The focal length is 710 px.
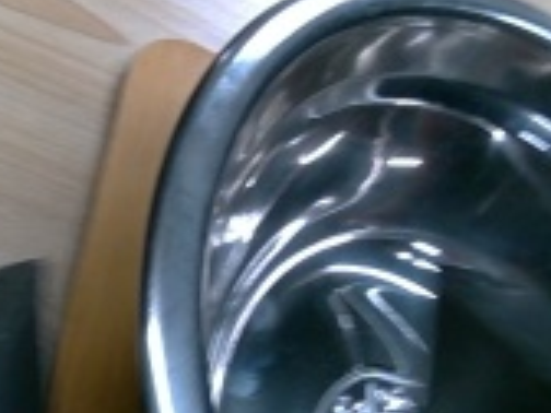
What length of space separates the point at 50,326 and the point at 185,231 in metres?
0.055

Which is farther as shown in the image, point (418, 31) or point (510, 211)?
point (510, 211)

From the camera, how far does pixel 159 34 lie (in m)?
0.160

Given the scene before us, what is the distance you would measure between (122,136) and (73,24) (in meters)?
0.029

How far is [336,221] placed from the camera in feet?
0.401

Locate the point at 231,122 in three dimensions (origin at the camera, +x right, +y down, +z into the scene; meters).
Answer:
(-0.005, -0.009, 0.078)

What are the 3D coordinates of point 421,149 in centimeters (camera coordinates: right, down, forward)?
(2.4, -0.9, 12.5)

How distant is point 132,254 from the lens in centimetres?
12.7

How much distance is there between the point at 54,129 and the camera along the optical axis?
13.4 centimetres

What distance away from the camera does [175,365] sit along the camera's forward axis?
6.2 cm

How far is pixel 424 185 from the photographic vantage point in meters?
0.129

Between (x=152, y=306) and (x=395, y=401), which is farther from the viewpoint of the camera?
(x=395, y=401)

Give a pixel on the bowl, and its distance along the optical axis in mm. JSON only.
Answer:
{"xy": [332, 211], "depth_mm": 121}

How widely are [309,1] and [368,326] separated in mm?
57

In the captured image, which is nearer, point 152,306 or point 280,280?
point 152,306

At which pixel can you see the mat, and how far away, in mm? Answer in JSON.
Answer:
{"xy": [113, 375], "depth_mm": 114}

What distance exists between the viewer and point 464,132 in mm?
127

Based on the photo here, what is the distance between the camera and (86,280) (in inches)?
4.74

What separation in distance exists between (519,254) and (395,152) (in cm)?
3.4
